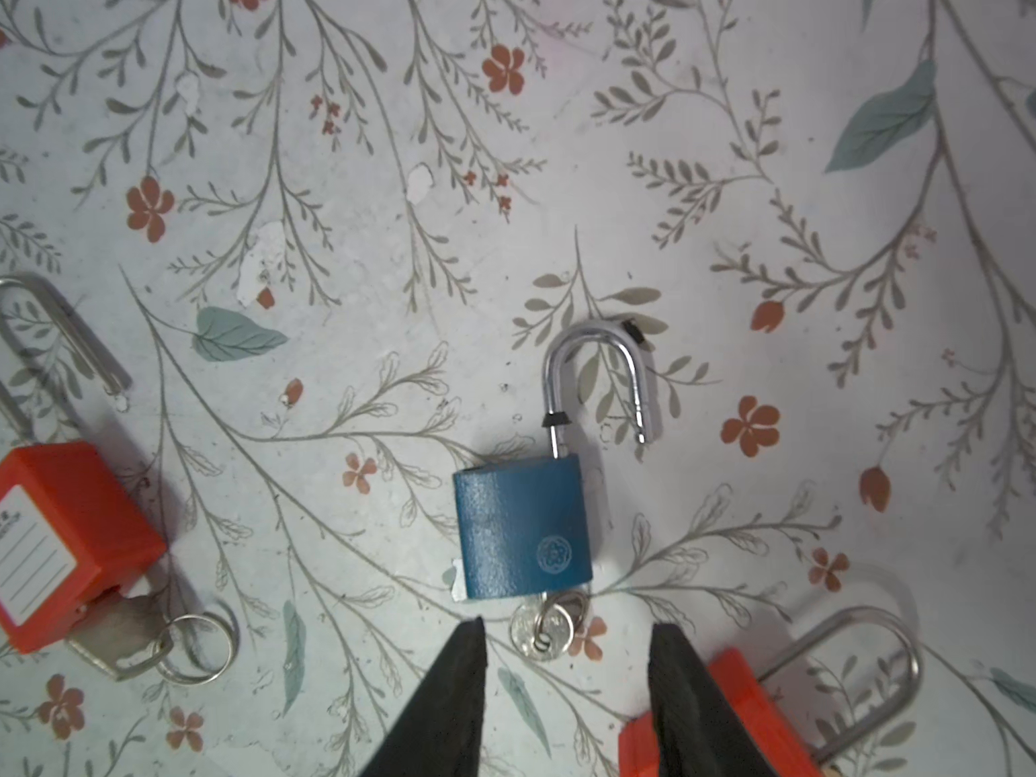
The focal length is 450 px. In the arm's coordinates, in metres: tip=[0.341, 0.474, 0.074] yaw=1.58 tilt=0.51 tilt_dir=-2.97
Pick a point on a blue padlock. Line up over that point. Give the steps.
Blue padlock: pixel (521, 525)
Where the gripper would land: (574, 586)
Error right in the picture: about -0.015 m
Error up in the picture: about 0.016 m
Picture right, in the arm's axes = (cos(yaw), sin(yaw)) = (cos(1.58), sin(1.58)) = (-0.009, 1.000)
Picture up, in the arm's axes = (-sin(yaw), cos(yaw)) = (-1.000, -0.009)
Move = error right * picture right + error up * picture up = -0.015 * (-0.009, 1.000) + 0.016 * (-1.000, -0.009) = (-0.016, -0.015) m
Target = tip + move = (0.341, 0.474) + (-0.016, -0.015) = (0.325, 0.459) m
Distance to move = sqrt((-0.016)^2 + (-0.015)^2) = 0.022 m
Lined up before the move (within 0.02 m)? 0.022 >= 0.02, so no
